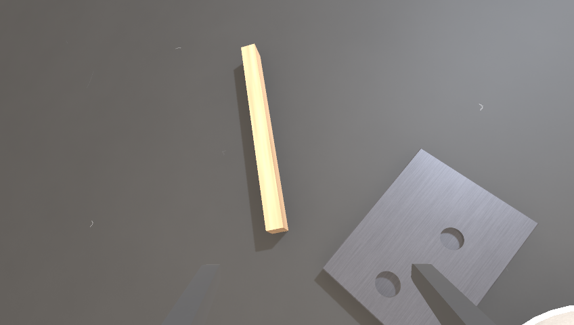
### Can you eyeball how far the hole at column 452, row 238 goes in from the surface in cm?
0.3

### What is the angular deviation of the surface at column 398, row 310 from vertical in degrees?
90

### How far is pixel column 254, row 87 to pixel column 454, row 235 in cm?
14.4

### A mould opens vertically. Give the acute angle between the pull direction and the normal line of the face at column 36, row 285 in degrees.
0

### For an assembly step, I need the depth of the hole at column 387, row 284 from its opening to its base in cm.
0.4

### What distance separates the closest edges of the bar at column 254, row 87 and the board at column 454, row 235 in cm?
2.9

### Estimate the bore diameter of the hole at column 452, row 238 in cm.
1.1

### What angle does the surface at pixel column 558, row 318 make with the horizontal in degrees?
59

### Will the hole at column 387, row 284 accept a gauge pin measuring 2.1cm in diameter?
no

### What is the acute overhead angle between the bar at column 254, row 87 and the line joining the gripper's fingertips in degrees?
81

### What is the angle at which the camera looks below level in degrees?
67

